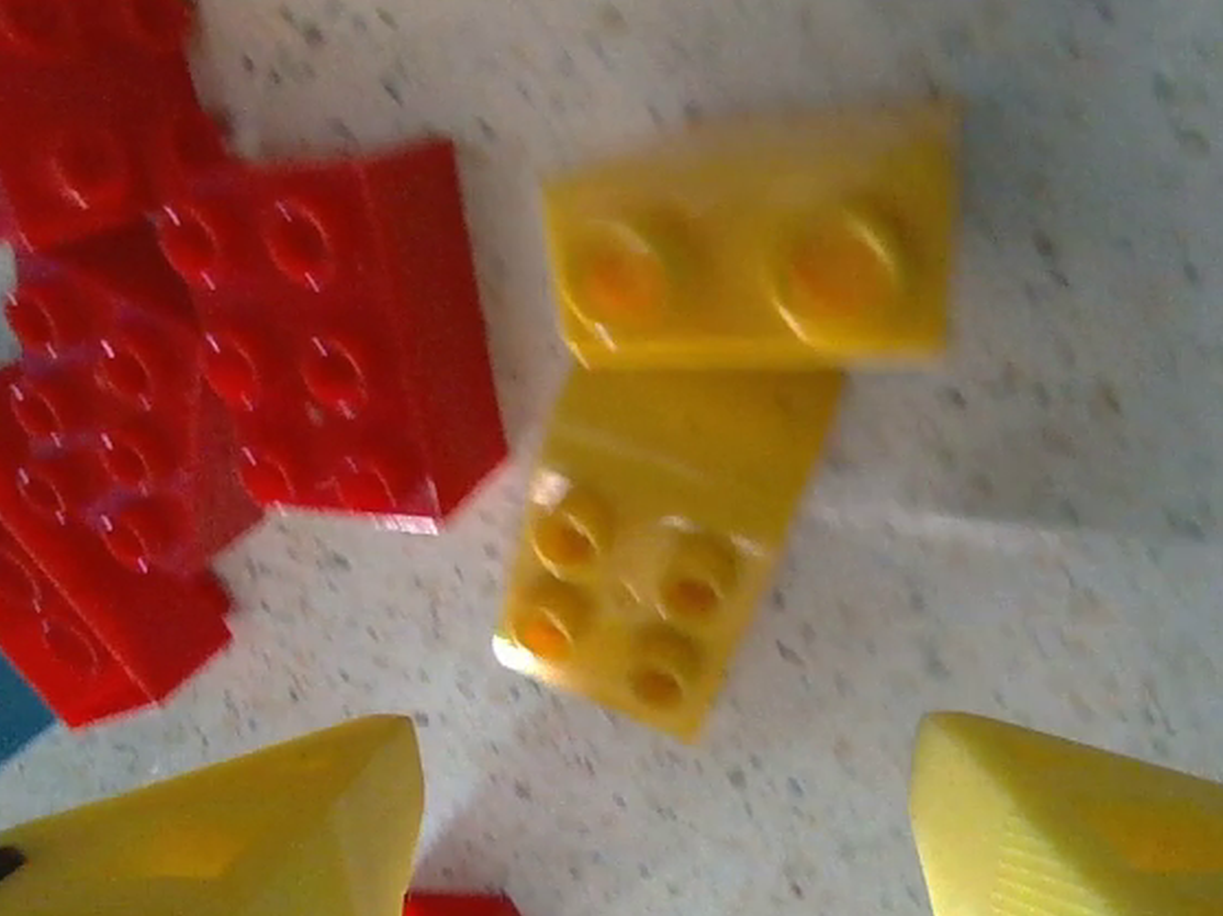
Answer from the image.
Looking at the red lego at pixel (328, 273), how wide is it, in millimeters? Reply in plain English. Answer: The span of the red lego at pixel (328, 273) from edge to edge is 36 mm.
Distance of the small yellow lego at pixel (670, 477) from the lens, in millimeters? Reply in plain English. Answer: From the lens, the small yellow lego at pixel (670, 477) is about 101 mm away.
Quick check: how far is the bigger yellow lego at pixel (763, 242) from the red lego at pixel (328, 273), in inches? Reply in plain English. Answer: The estimated distance from the red lego at pixel (328, 273) to the bigger yellow lego at pixel (763, 242) is 2.3 in.
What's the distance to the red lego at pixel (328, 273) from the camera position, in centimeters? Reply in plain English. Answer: The distance between the lens and the red lego at pixel (328, 273) is 9.8 cm.
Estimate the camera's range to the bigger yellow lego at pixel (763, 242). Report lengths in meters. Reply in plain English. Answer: The range from the camera to the bigger yellow lego at pixel (763, 242) is 0.062 m.
